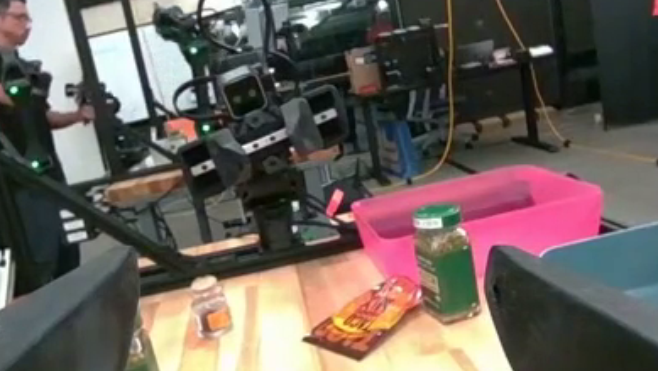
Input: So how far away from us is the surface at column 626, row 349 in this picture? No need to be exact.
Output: 76 millimeters
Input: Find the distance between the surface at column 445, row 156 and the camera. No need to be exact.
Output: 3806 millimeters
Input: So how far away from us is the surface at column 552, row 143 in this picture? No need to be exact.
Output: 4048 millimeters
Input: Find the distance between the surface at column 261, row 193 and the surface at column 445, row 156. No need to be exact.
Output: 3199 millimeters
